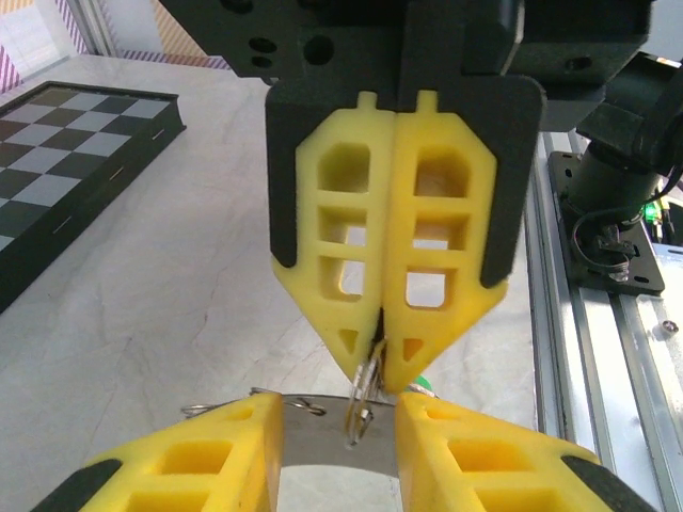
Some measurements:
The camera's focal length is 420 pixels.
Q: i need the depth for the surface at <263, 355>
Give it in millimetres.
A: 290 millimetres
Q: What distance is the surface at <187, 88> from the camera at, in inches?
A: 24 inches
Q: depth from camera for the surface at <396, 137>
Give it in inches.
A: 3 inches
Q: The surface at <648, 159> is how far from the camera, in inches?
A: 12 inches
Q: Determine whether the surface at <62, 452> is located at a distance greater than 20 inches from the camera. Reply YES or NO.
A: NO
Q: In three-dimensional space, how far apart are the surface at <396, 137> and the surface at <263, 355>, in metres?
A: 0.24 metres
